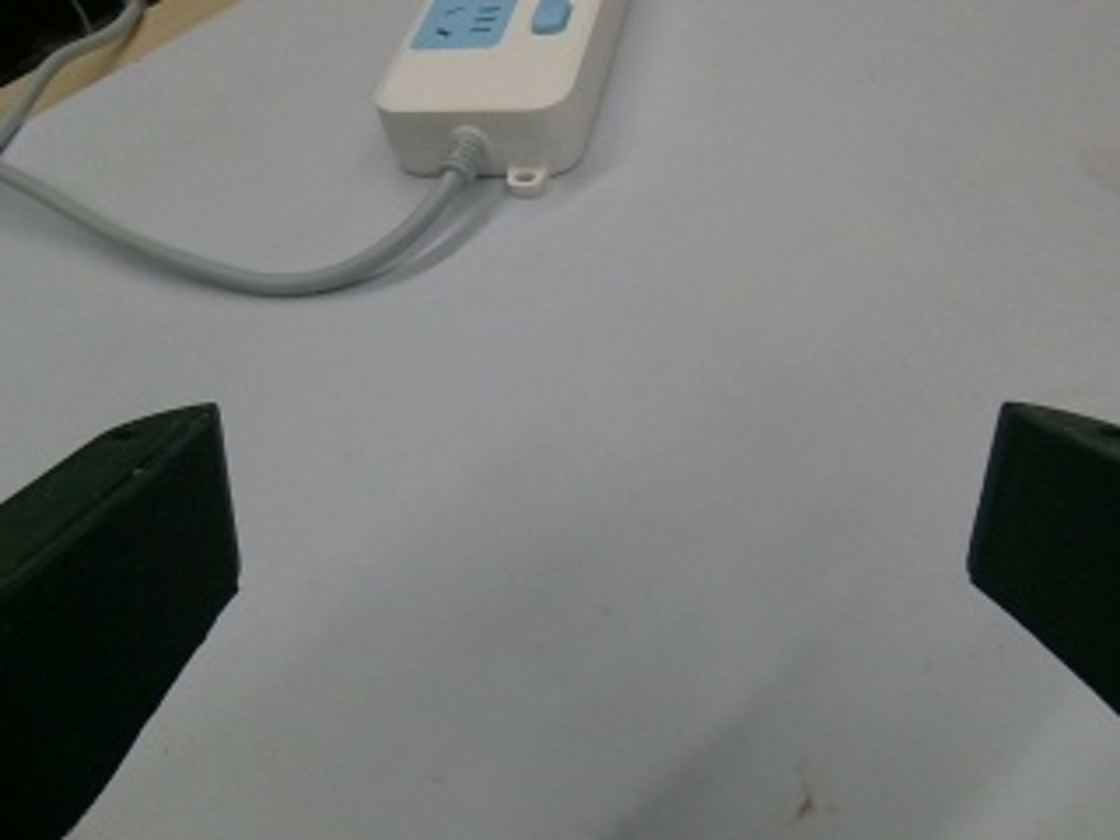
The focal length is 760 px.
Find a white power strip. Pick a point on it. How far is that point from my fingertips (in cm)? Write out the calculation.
Where the fingertips would meet: at (615, 464), depth ~ 11.2 cm
White power strip: at (502, 64), depth ~ 25.5 cm
Ahead = object depth - fingertip depth = 25.5 - 11.2 = 14.3 cm
Right of the fingertips ~ -2.4 cm
Down from the fingertips ~ -12.7 cm
Distance = sqrt(ahead**2 + right**2 + down**2) = sqrt(14.3**2 + (-2.4)**2 + (-12.7)**2) = 19.3 cm
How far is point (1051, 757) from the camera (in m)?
0.145
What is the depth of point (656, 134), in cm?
26.6
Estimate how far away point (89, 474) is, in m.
0.075
